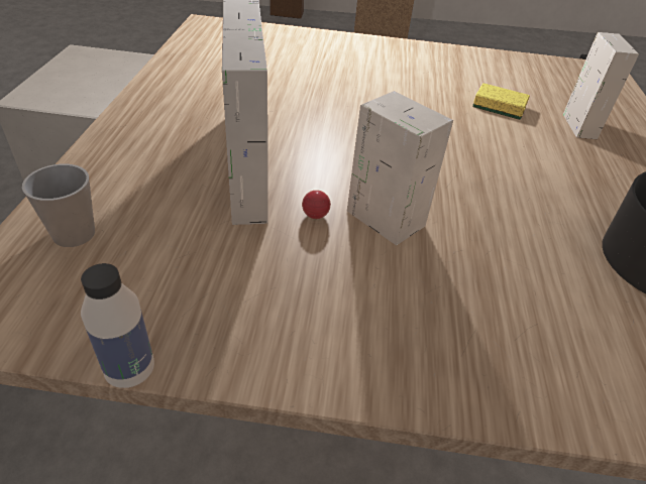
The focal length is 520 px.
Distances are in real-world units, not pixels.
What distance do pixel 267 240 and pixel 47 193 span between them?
277 mm

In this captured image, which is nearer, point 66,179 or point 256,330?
point 256,330

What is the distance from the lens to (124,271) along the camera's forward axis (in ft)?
2.043

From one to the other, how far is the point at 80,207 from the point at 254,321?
0.250 m

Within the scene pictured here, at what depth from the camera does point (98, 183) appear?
745 millimetres

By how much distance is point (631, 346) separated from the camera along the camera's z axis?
591 millimetres

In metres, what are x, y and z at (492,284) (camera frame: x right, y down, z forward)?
(0.211, 0.054, 0.648)

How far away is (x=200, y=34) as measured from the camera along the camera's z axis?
1.165 meters

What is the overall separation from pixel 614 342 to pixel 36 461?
4.384 feet

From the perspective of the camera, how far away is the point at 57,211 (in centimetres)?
59.8

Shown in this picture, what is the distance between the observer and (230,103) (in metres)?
0.578

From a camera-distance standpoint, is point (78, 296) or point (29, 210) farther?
point (29, 210)

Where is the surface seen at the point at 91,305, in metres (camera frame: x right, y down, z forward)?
(-0.197, 0.054, 0.441)

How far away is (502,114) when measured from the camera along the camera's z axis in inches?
38.56

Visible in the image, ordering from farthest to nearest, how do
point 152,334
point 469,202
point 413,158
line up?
point 469,202
point 413,158
point 152,334

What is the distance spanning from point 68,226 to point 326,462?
38.85 inches

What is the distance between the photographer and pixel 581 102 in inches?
36.49

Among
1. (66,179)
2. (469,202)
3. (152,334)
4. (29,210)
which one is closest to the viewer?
(152,334)

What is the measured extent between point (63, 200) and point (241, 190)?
0.674ft

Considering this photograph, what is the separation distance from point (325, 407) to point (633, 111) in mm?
910

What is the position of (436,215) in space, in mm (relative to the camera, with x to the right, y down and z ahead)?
(163, -38, 744)

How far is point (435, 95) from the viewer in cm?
102.3
